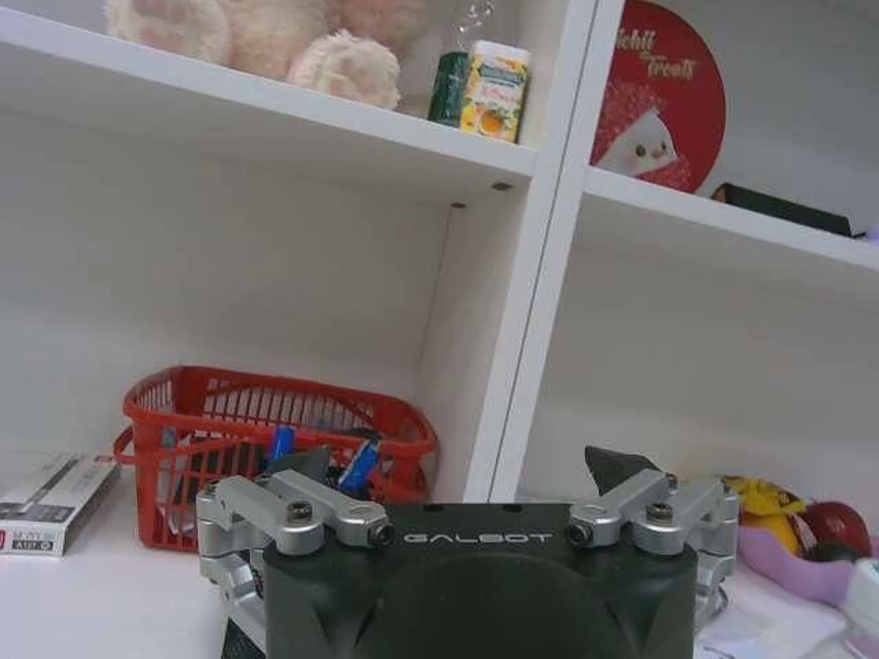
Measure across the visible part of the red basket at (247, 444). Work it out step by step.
True size: about 26.1 cm
Edge pixels: (136, 469), (414, 408)
Size in the image = sqrt((414 - 136)^2 + (469 - 408)^2) = 285 px
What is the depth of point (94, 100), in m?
0.384
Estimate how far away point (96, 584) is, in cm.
36.4
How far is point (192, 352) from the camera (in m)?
0.556
